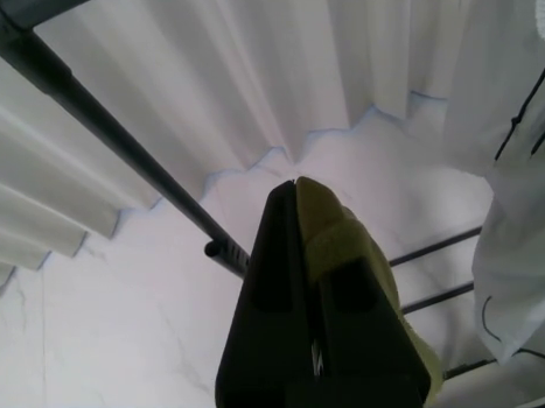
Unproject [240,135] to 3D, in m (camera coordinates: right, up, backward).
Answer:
(-0.105, 0.231, -1.264)

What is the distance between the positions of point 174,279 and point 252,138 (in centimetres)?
57.2

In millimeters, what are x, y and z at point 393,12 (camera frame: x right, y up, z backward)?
(318, 504, -981)

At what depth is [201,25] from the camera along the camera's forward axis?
897 millimetres

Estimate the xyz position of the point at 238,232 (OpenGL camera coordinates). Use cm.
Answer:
(-11.7, -9.9, -131.9)

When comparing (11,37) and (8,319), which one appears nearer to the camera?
(11,37)

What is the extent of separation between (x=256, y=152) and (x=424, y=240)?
2.116 feet

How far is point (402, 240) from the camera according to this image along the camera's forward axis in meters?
1.181

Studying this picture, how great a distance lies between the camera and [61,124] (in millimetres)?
978

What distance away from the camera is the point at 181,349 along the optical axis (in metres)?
1.227

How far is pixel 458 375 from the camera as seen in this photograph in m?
0.869

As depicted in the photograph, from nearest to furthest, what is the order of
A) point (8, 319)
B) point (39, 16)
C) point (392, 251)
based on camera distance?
1. point (39, 16)
2. point (392, 251)
3. point (8, 319)

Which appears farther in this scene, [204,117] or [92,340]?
[92,340]

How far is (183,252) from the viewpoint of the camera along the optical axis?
1362 millimetres

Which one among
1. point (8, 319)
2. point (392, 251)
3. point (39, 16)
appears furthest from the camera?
point (8, 319)

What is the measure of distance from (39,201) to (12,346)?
660 mm

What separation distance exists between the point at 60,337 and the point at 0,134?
0.774 meters

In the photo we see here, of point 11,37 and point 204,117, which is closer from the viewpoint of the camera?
point 11,37

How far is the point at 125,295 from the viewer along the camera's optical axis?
4.445 ft

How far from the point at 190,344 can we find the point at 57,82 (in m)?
1.124

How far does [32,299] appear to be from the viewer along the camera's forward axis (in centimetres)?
145.2

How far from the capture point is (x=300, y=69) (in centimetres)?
111.3

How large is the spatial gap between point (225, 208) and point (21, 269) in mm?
919
